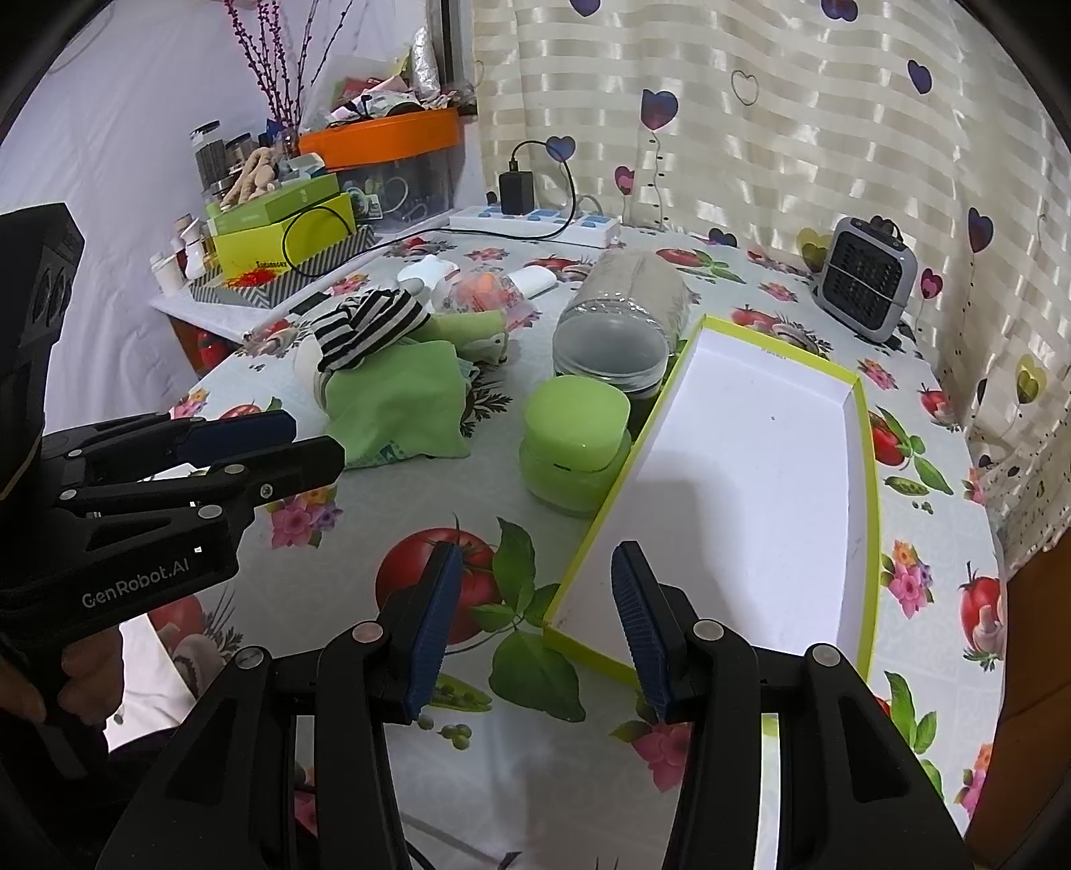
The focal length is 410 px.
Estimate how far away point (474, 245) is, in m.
0.522
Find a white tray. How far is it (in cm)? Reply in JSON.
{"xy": [745, 490], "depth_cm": 22.6}
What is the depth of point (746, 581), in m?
0.188
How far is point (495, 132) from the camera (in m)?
0.555
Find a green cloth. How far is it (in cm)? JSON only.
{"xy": [399, 406], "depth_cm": 23.4}
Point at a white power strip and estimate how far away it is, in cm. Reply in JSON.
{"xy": [593, 231], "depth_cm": 48.9}
